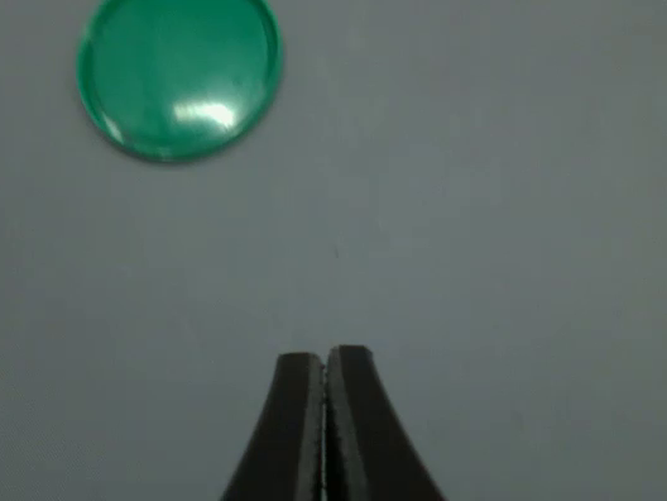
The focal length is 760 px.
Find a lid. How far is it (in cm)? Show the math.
Location: (180, 57)
Edges: (77, 73), (280, 50)
Size in pixels = √((280 - 77)² + (73 - 50)²) = 204 px
Actual size ≈ 8.4 cm
Depth = focal length · actual size / size in pixels = 760 · 8.4 / 204 = 31.3 cm
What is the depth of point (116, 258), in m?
0.30
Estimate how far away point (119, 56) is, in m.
0.32
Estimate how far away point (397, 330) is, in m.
0.27
